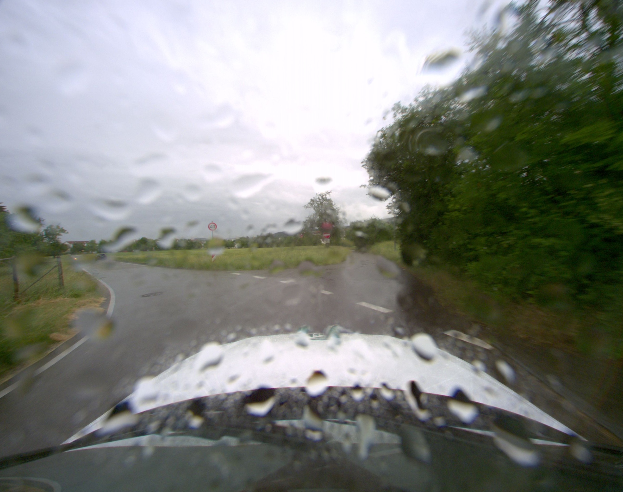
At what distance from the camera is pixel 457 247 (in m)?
6.21

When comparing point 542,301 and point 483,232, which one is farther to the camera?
point 483,232

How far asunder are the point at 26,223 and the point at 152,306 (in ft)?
175

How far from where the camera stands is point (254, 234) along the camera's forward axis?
17.5 m

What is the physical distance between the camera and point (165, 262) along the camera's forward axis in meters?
22.6

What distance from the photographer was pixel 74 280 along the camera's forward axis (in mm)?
10001

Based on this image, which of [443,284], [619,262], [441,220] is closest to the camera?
[619,262]

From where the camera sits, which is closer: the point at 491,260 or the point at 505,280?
the point at 505,280

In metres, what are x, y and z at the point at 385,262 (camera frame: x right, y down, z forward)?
(4.82, 1.24, 16.18)

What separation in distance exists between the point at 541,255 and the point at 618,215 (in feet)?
3.23

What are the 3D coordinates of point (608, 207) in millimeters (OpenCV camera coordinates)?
(3251, -407, 2590)

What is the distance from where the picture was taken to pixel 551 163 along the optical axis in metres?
3.89

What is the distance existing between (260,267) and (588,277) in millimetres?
14521

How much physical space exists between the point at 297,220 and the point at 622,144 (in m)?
17.9

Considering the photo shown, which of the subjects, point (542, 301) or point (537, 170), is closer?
point (537, 170)

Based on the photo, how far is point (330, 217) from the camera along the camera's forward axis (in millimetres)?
35823

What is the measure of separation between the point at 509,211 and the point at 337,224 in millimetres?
35408

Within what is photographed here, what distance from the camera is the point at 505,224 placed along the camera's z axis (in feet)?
17.4

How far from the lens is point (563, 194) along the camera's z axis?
10.9 feet

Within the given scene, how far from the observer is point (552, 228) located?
3359 mm

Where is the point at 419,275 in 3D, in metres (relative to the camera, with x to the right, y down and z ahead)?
(4.52, 1.33, 10.20)

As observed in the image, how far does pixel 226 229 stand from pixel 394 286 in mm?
13144

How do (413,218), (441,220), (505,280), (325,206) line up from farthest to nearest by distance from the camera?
1. (325,206)
2. (413,218)
3. (441,220)
4. (505,280)
